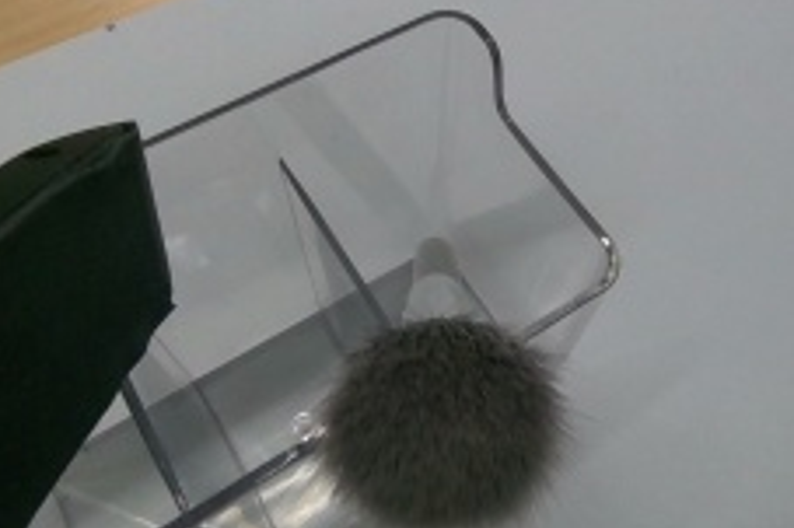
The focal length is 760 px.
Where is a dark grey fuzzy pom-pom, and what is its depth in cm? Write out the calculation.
Pixel: (442, 407)
Edges: (327, 426), (561, 426)
Size in pixels = 561 - 327 = 234 px
Real size ≈ 2.6 cm
Distance = focal length · real size / size in pixels = 760 · 2.6 / 234 = 8.4 cm
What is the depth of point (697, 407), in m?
0.218
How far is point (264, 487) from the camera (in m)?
0.106
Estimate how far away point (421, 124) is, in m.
0.167
